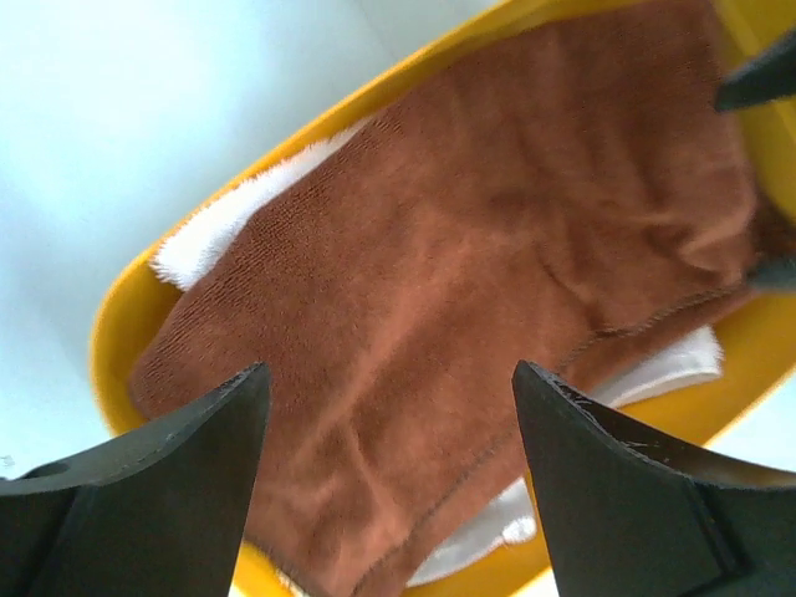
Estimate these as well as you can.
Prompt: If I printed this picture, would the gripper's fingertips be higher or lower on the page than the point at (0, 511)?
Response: In the picture, the gripper's fingertips appear higher than the point at (0, 511).

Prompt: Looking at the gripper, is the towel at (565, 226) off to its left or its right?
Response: I'd say right.

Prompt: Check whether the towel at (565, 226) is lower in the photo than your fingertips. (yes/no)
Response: No.

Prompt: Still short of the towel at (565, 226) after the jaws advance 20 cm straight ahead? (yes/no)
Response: No

